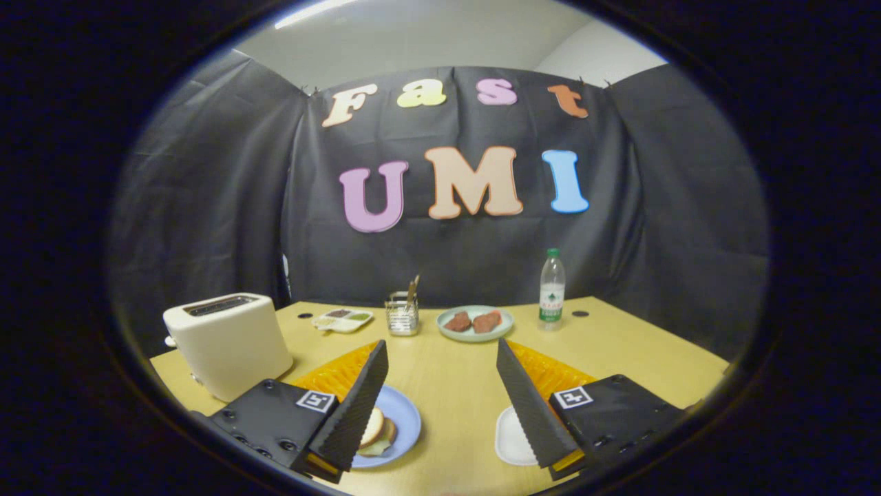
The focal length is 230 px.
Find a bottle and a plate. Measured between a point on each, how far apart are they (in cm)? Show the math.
Bottle: at (552, 286), depth ≈ 50.9 cm
Plate: at (469, 336), depth ≈ 49.8 cm
Offset in the image plane ≈ 24.3 cm
Depth offset = 50.9 − 49.8 = 1.1 cm
Straight-line distance = √(offset in the image plane² + depth offset²) = √(24.3² + 1.1²) = 24.3 cm
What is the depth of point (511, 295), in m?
0.866
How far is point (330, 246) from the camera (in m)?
0.910
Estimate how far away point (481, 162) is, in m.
0.841
